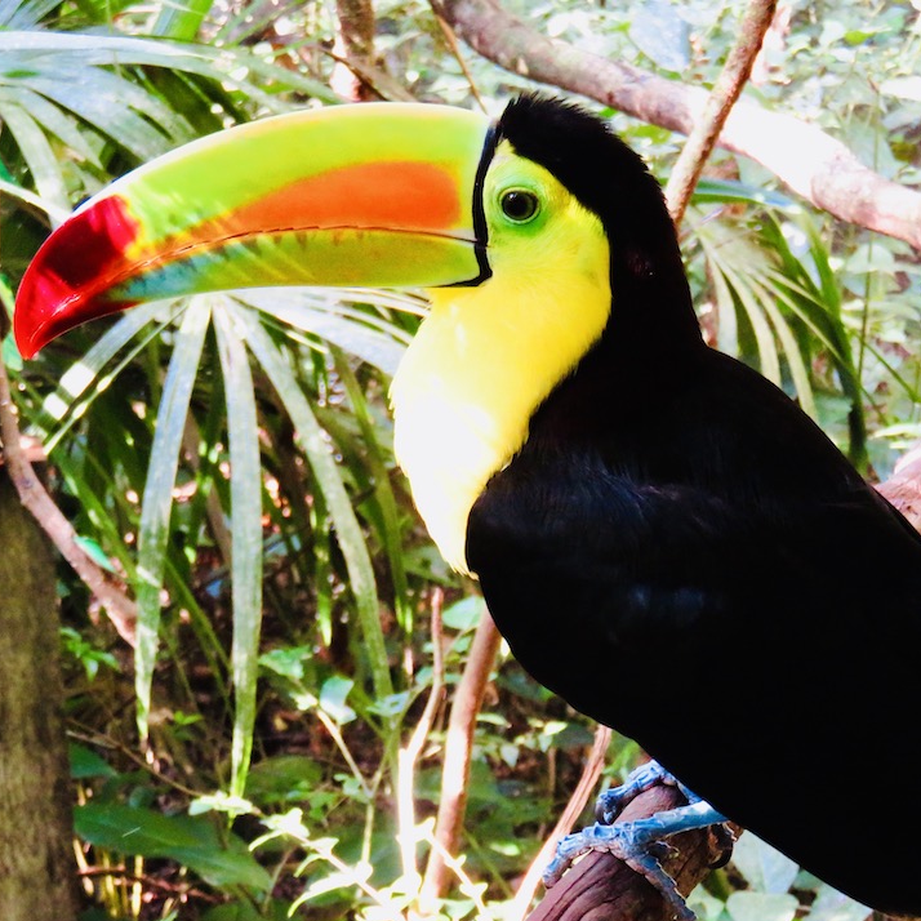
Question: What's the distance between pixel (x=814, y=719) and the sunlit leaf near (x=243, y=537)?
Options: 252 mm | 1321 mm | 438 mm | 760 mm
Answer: 252 mm

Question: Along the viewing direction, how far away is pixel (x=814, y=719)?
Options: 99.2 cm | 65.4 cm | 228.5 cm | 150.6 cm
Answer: 65.4 cm

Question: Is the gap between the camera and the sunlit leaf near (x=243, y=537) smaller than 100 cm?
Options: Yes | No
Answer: Yes

